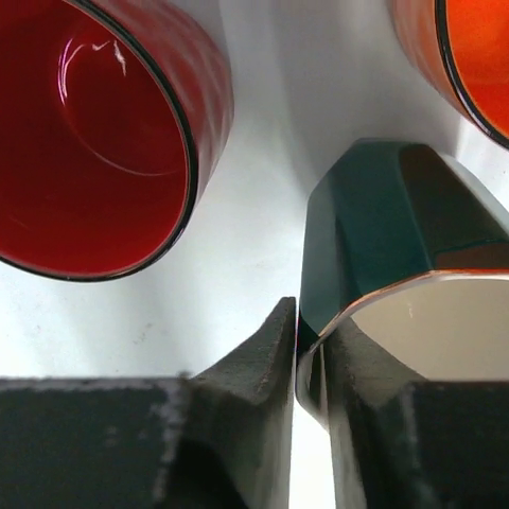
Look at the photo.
If the dark green mug at (413,229) is handed over to where the red mug at (73,128) sits, which way does it travel in the image, left or right?
A: left B: right

A

A laser rangefinder at the camera fires one pulse that strikes both the red mug at (73,128) and the dark green mug at (413,229). Does the reflection off the red mug at (73,128) come back later?
A: yes B: no

A

Would pushing the red mug at (73,128) away from the dark green mug at (413,229) send it rightward in this image?
A: yes B: no

B

Which of the red mug at (73,128) or the dark green mug at (413,229) could a straight wire from the camera reach using the shorter length?
A: the dark green mug B: the red mug

A

